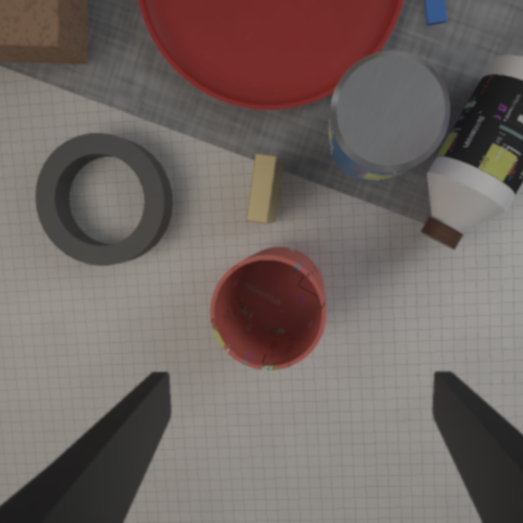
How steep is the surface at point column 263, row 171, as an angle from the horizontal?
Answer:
0 deg.
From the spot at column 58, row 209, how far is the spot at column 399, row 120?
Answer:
29 cm.
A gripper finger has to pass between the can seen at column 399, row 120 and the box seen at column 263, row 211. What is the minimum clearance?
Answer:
4 cm.
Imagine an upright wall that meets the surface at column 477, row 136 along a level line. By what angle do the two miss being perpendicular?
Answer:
35 deg.
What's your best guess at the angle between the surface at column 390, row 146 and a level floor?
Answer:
0 deg.
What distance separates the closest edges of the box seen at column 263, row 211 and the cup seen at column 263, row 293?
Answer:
2 cm.
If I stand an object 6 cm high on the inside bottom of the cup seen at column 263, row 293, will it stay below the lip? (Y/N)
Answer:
Y.
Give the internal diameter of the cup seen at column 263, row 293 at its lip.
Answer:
7 cm.
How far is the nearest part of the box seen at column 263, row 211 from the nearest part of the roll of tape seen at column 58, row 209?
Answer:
7 cm.
